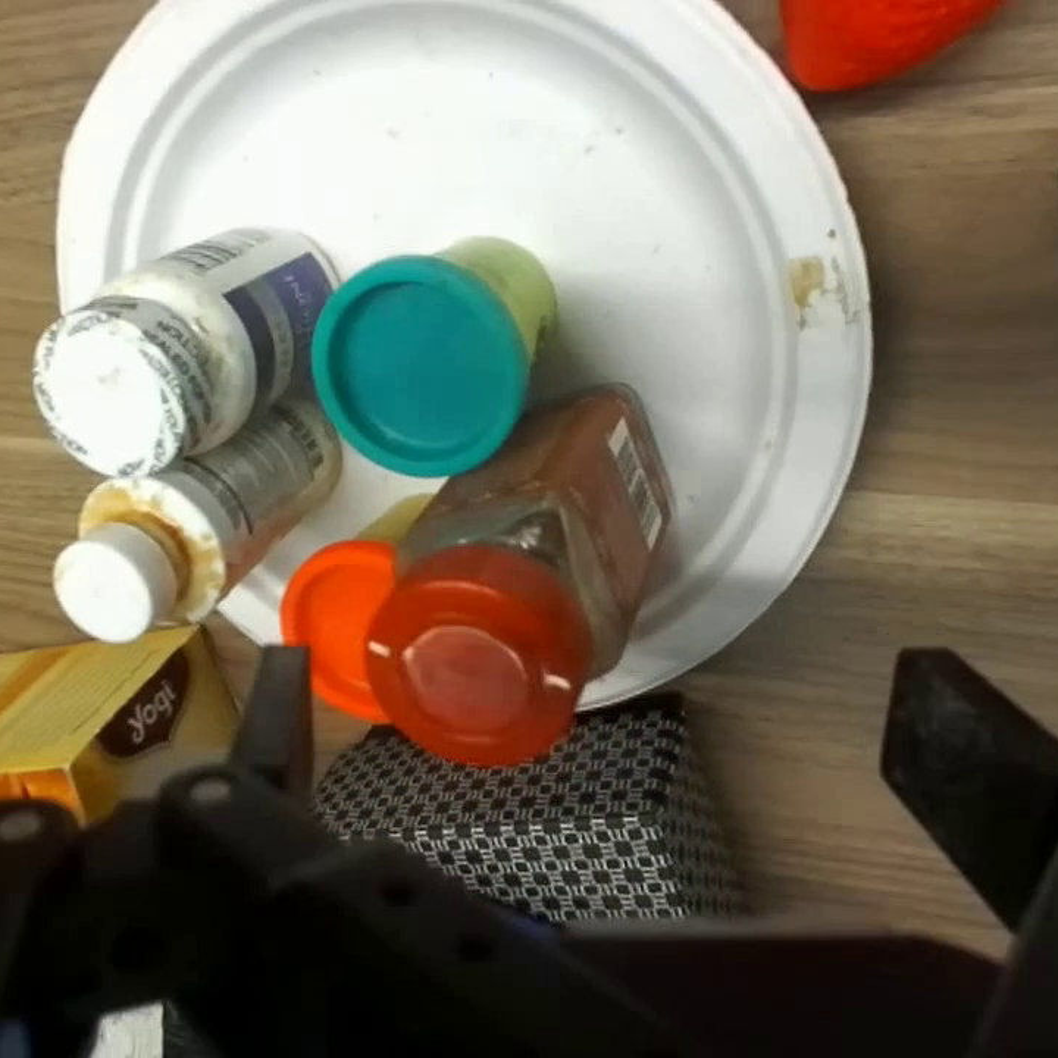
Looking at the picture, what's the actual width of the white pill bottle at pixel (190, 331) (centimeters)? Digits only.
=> 4.3
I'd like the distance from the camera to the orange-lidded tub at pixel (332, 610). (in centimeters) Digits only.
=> 28.2
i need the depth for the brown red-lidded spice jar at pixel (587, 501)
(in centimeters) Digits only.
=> 23.0
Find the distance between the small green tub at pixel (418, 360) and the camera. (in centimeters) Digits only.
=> 24.4
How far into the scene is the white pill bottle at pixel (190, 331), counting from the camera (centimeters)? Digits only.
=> 23.9
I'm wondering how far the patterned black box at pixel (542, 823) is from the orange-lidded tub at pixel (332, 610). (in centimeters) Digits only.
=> 7.8
